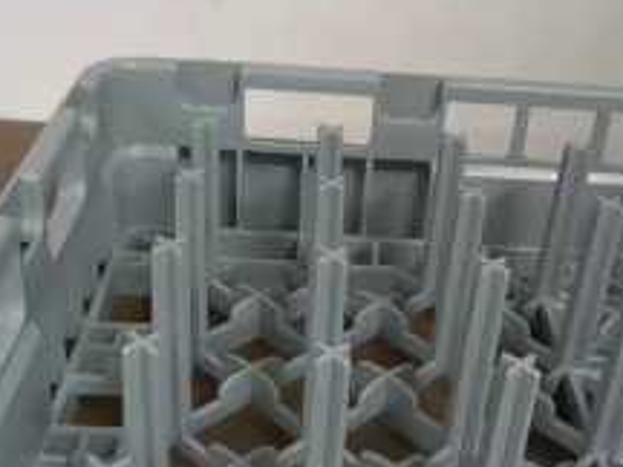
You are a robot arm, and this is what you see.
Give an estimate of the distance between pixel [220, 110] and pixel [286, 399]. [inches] 6.1 inches
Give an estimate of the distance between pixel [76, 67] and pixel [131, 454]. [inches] 15.7 inches
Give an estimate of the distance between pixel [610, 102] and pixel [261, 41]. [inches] 9.9 inches
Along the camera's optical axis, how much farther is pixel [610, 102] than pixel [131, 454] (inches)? 6.5 inches
